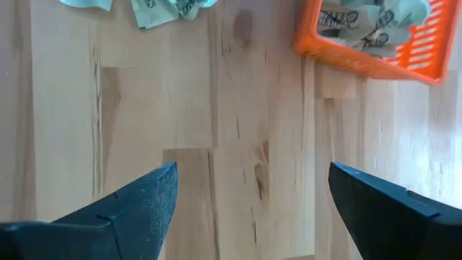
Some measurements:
gripper to the tray at pixel <361, 61>: go left or go right? Format: JSON
Answer:
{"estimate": "right"}
in the cam frame, jaws up or down toward the tray at pixel <361, 61>
Format: JSON
Answer:
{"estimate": "up"}
How far in front of the tool tip does the tray at pixel <361, 61> sit along the gripper's axis, ignoring sideways offset? (Unit: cm) Format: JSON
Answer:
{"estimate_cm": 8.5}
